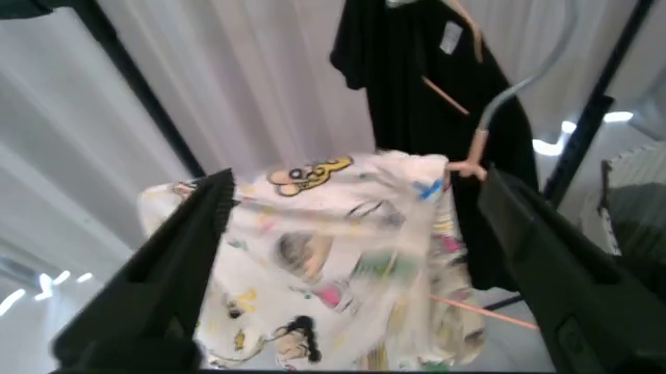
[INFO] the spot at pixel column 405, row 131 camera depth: 51.2 cm
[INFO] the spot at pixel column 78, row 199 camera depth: 119.8 cm
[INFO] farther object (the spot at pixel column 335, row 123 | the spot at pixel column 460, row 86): the spot at pixel column 335, row 123
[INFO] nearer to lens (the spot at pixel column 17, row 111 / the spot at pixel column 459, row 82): the spot at pixel column 459, row 82
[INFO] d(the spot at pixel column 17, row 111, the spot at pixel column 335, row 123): 94.8 cm
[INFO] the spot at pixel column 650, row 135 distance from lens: 142.5 cm
